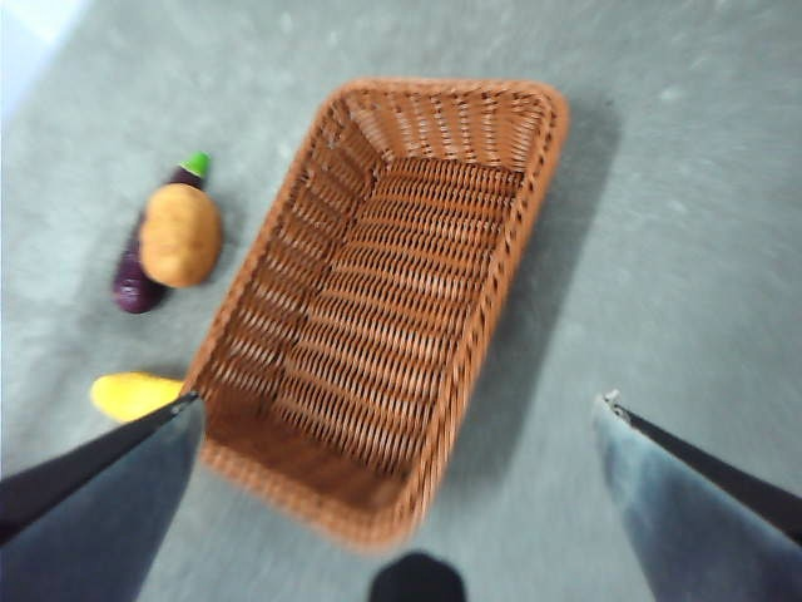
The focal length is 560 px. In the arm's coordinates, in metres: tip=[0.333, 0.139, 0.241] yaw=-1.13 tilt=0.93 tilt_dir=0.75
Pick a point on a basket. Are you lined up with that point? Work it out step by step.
Basket: pixel (377, 289)
Where the gripper would land if lowered straight down: (558, 524)
Gap right in the picture ≈ -0.105 m
Gap up in the picture ≈ 0.159 m
Picture right, in the arm's axes = (cos(yaw), sin(yaw)) = (cos(-1.13), sin(-1.13)) = (0.427, -0.904)
Picture up, in the arm's axes = (-sin(yaw), cos(yaw)) = (0.904, 0.427)
Move = gap right × picture right + gap up × picture up = -0.105 × (0.427, -0.904) + 0.159 × (0.904, 0.427) = (0.099, 0.163) m
Target = tip + move = (0.333, 0.139) + (0.099, 0.163) = (0.432, 0.302) m
Distance to move = √(0.099² + 0.163²) = 0.191 m
Lined up (within 0.02 m)? 0.191 ≥ 0.02, so no
